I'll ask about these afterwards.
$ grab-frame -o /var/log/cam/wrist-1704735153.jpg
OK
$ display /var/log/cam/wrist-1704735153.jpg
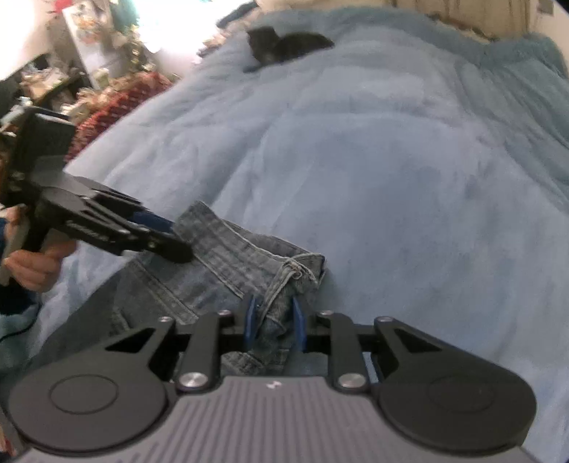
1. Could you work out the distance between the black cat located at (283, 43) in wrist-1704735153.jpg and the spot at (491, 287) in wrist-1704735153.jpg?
103.6 cm.
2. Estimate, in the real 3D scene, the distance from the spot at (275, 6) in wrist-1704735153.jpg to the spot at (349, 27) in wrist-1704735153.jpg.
75.7 cm.
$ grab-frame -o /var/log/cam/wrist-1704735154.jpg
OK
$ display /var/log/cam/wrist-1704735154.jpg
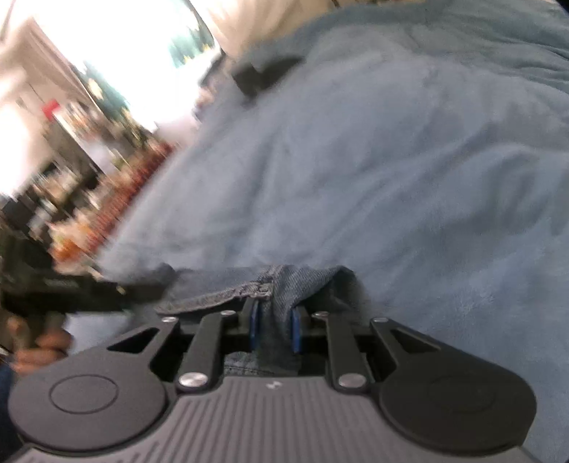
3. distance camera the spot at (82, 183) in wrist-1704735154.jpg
261.3 cm.
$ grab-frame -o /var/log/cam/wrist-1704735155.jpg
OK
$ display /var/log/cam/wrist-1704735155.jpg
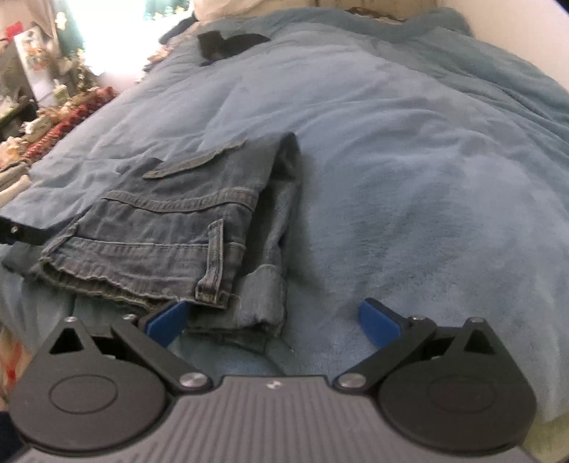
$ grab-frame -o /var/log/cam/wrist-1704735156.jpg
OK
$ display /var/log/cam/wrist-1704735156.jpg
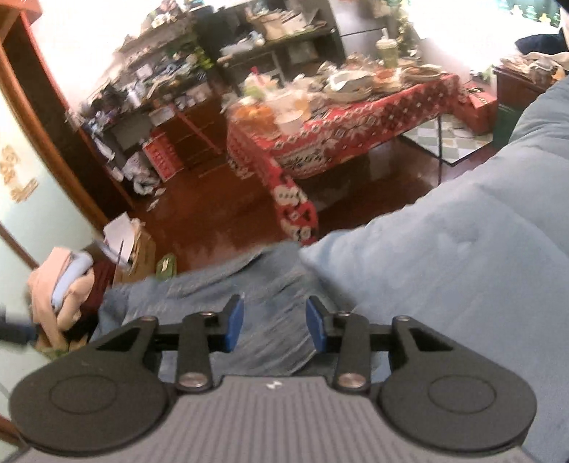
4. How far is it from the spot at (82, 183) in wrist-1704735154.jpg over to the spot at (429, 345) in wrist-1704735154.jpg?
364.9 cm.
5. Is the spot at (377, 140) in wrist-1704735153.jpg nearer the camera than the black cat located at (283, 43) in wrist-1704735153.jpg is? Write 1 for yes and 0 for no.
1
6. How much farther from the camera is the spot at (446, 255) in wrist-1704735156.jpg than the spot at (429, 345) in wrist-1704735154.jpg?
30.1 cm.
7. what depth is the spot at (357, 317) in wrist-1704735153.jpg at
15.5 cm.
